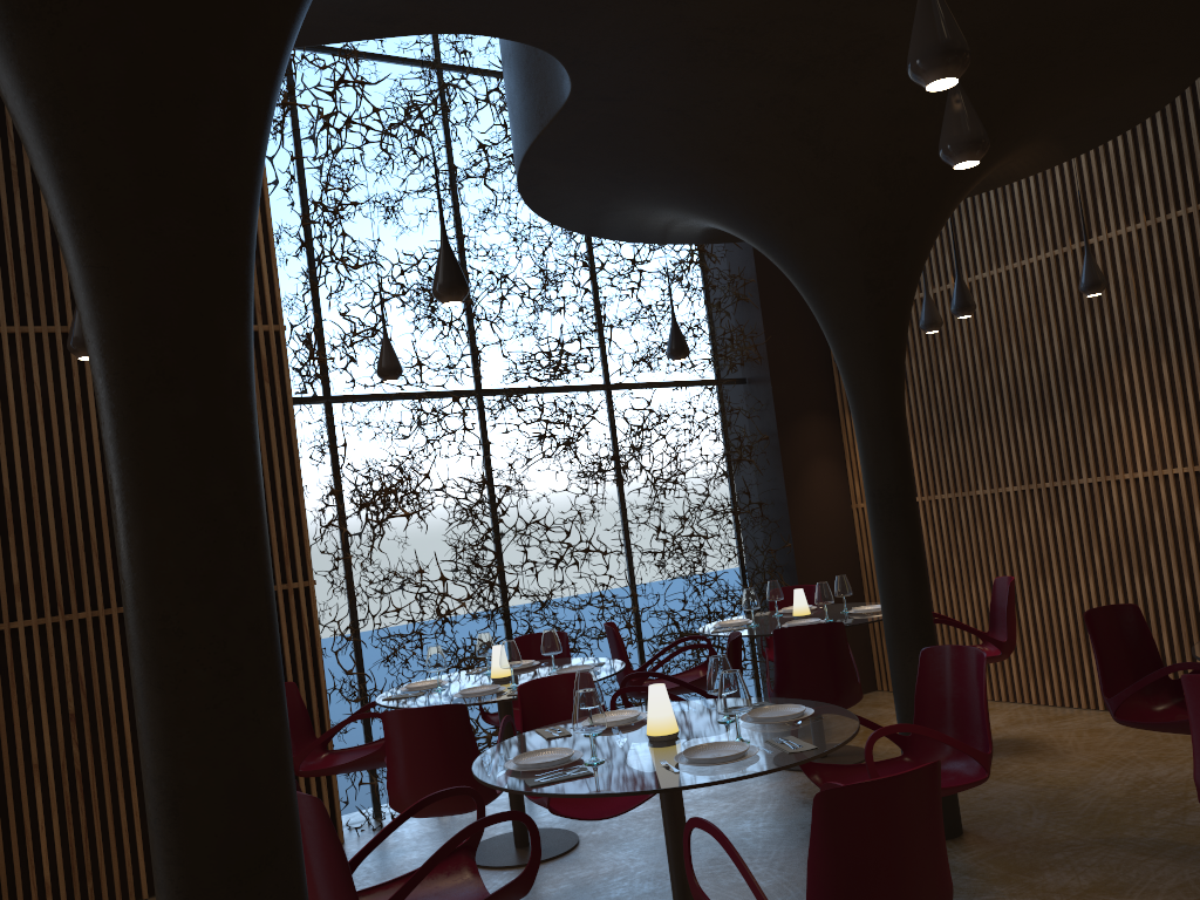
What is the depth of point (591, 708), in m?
4.74
